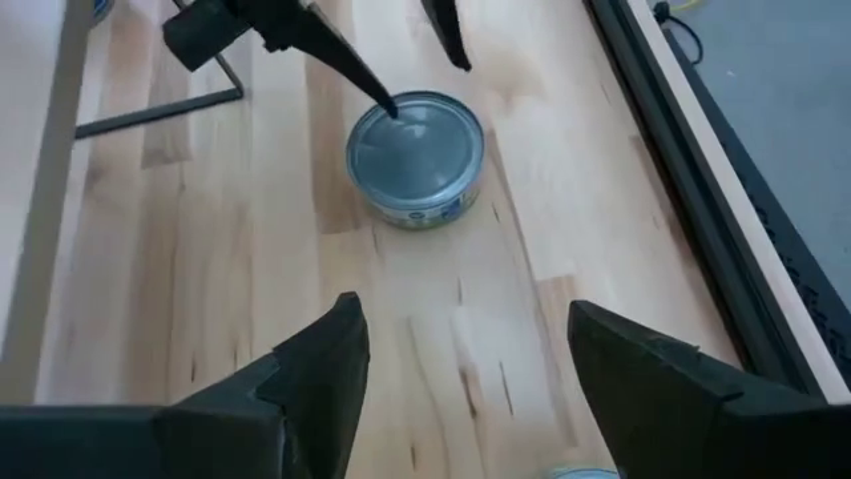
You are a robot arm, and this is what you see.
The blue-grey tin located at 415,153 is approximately 7.9 centimetres in width.
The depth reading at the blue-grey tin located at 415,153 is 25.3 centimetres.
